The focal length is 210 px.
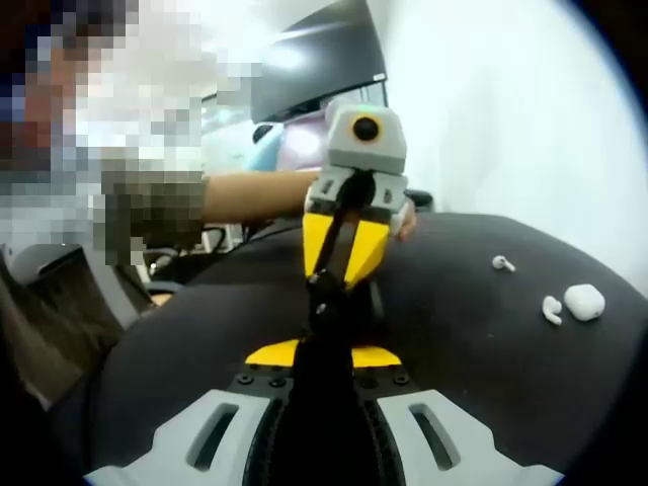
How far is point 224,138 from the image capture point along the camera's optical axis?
7.531 ft

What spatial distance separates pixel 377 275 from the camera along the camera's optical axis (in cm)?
22.3

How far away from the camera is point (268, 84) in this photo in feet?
2.201

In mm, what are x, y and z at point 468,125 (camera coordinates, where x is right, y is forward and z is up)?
(581, 616, 479)

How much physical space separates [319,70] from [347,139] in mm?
574

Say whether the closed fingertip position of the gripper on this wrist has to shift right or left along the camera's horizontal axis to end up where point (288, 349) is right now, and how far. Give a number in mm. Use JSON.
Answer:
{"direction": "left", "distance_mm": 29}

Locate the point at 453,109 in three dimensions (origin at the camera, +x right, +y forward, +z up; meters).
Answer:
(0.587, 0.698, 0.610)

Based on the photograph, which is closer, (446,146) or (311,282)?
(311,282)

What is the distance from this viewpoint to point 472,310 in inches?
5.50

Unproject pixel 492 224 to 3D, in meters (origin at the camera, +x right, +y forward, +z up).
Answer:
(0.418, 0.408, 0.049)

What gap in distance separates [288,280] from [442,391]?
183 mm

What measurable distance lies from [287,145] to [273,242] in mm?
532

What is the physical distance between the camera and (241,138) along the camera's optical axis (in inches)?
89.41

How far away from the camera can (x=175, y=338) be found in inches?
5.05

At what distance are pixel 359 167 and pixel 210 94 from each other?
3162 mm

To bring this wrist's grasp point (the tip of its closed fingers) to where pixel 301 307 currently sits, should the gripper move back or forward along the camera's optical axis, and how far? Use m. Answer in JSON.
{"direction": "forward", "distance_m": 0.048}

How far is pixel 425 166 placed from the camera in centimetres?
122.1

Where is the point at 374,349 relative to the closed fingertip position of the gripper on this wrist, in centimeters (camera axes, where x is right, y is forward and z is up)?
(1.3, -3.3, 0.3)

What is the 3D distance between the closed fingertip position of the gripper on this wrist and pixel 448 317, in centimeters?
8.6

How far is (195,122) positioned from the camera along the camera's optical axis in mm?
2236

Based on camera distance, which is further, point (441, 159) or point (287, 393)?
point (441, 159)

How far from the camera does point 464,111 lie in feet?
2.009

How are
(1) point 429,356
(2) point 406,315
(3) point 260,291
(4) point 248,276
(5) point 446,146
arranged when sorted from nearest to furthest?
1. (1) point 429,356
2. (2) point 406,315
3. (3) point 260,291
4. (4) point 248,276
5. (5) point 446,146

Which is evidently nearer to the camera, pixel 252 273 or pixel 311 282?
pixel 311 282

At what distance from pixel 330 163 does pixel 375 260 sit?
12.1 cm

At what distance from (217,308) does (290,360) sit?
0.418 feet

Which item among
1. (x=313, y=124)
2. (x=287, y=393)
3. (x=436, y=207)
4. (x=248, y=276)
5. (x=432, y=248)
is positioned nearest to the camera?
(x=287, y=393)
